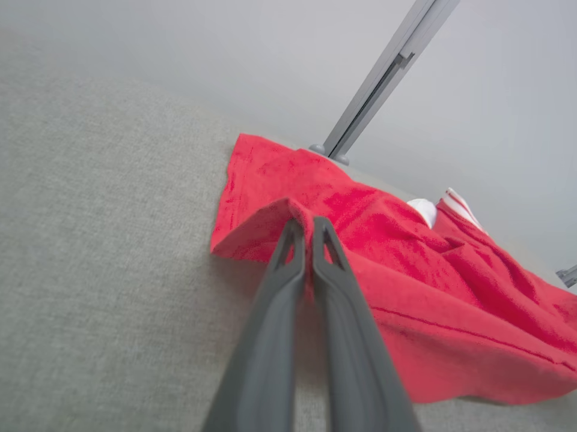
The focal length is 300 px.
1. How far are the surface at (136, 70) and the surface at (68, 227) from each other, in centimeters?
53.8 cm
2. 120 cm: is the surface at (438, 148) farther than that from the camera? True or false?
false
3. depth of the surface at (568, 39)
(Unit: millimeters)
502 mm
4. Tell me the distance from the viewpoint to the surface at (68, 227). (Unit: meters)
0.173 m
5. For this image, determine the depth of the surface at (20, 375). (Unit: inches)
4.9 in
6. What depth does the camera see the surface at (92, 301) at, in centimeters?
15.3 cm
